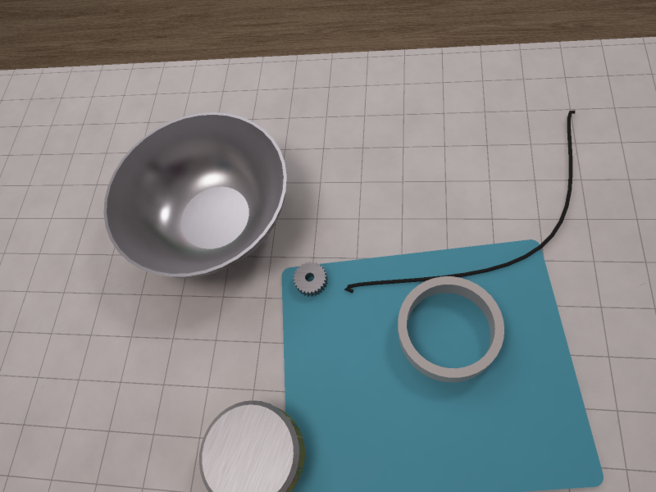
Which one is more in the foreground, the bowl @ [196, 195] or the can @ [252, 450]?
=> can
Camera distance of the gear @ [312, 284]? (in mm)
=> 484
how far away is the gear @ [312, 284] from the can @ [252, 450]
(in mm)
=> 159
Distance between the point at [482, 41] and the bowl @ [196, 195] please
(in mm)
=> 1192
